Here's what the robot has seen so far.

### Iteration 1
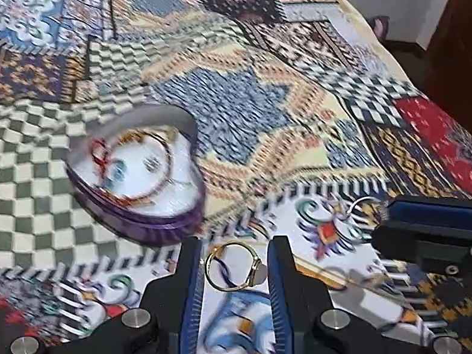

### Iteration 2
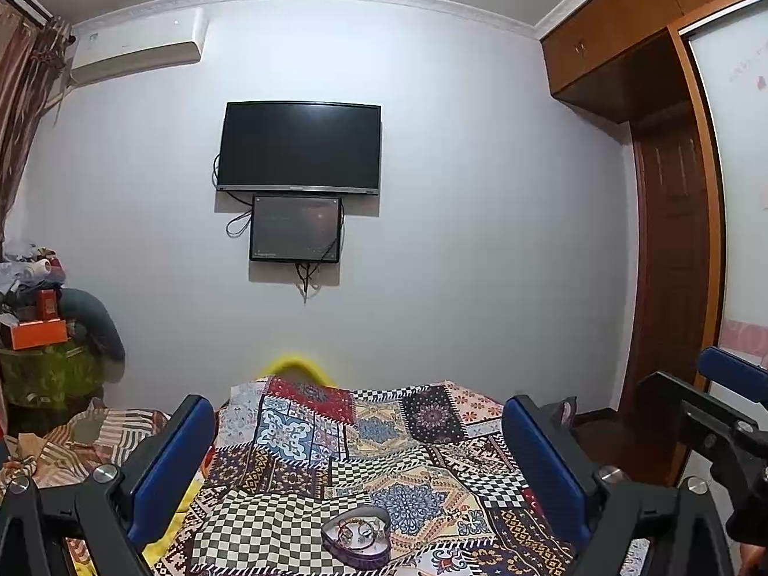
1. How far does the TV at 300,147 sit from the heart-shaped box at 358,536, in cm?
148.2 cm.
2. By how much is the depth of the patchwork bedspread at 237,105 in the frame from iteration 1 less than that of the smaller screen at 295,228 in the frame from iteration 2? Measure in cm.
117.6 cm.
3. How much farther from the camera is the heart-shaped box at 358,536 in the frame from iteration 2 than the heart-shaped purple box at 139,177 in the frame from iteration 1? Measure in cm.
16.6 cm.
